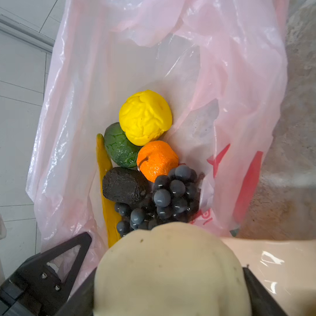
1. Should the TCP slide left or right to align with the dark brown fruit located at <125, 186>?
Hmm, left.
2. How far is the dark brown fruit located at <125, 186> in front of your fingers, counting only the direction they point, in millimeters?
That'd be 183 mm.
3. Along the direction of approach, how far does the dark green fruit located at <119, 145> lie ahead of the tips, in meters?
Around 0.211 m to go.
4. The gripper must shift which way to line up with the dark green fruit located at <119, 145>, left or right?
Left for the dark green fruit located at <119, 145>.
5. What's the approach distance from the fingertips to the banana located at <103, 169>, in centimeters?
That'd be 22.7 cm.
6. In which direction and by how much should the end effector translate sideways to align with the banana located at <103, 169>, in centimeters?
Something like 11.1 cm to the left.
